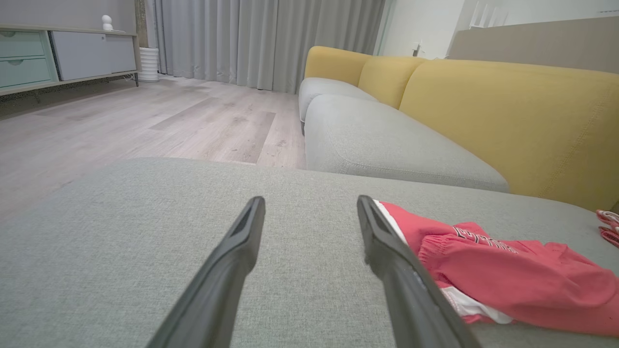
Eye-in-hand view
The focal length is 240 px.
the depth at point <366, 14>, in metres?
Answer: 3.12 m.
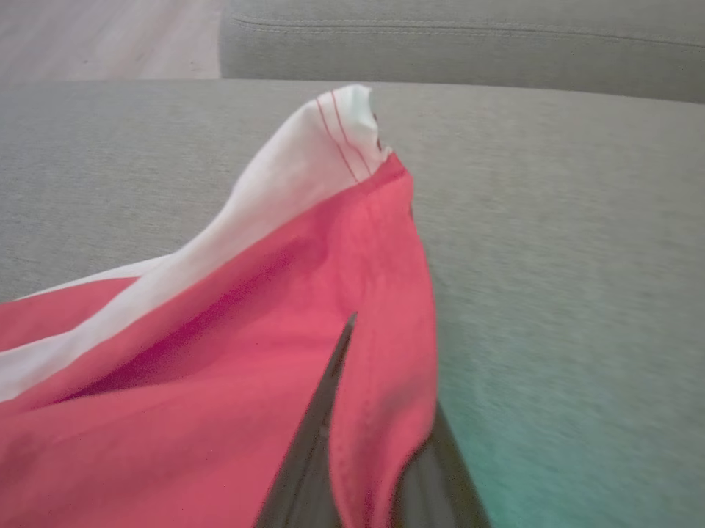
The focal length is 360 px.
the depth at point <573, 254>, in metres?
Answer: 0.15 m.
